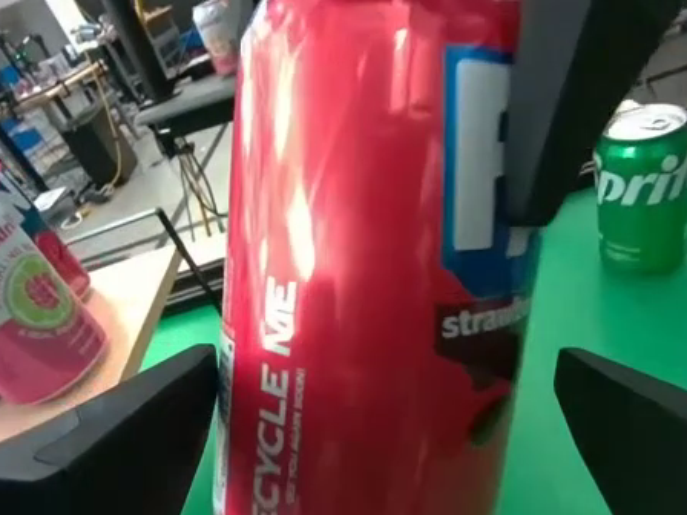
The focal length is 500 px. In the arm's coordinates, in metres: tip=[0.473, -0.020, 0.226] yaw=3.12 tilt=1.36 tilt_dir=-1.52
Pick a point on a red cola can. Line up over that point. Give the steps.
Red cola can: at (381, 262)
Where the gripper would land: (389, 366)
Offset right in the picture: about 0.007 m
Offset up in the picture: about -0.015 m (measured parallel to the ground, though from here the point appears above the landing spot)
Picture right, in the arm's axes = (cos(yaw), sin(yaw)) = (cos(3.12), sin(3.12)) = (-1.000, 0.022)
Picture up, in the arm's axes = (-sin(yaw), cos(yaw)) = (-0.022, -1.000)
Move = offset right * picture right + offset up * picture up = 0.007 * (-1.000, 0.022) + (-0.015) * (-0.022, -1.000) = (-0.007, 0.015) m
New position = tip + move = (0.473, -0.020) + (-0.007, 0.015) = (0.466, -0.005) m
Length of the move = sqrt((-0.007)^2 + 0.015^2) = 0.017 m
Lined up before moving (within 0.02 m)? 0.017 < 0.02, so yes
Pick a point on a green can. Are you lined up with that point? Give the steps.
Green can: at (647, 146)
Where the gripper would land: (389, 366)
Offset right in the picture: about 0.179 m
Offset up in the picture: about 0.256 m
Picture right, in the arm's axes = (cos(yaw), sin(yaw)) = (cos(3.12), sin(3.12)) = (-1.000, 0.022)
Picture up, in the arm's axes = (-sin(yaw), cos(yaw)) = (-0.022, -1.000)
Move = offset right * picture right + offset up * picture up = 0.179 * (-1.000, 0.022) + 0.256 * (-0.022, -1.000) = (-0.185, -0.252) m
New position = tip + move = (0.473, -0.020) + (-0.185, -0.252) = (0.288, -0.272) m
Length of the move = sqrt((-0.185)^2 + (-0.252)^2) = 0.313 m
Lined up (within 0.02 m)? 0.313 >= 0.02, so no
